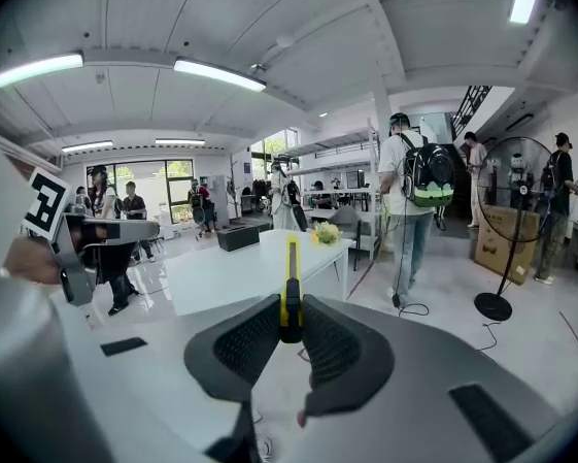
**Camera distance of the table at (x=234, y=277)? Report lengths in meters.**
0.522 m.

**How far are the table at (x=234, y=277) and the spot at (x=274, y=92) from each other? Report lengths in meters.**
2.951 m.

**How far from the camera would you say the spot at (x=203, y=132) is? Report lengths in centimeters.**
311.1 cm.

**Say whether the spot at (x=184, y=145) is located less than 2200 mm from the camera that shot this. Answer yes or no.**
No.

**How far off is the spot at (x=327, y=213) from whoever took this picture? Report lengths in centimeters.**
262.2 cm.

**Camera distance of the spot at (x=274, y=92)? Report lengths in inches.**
81.8 in.

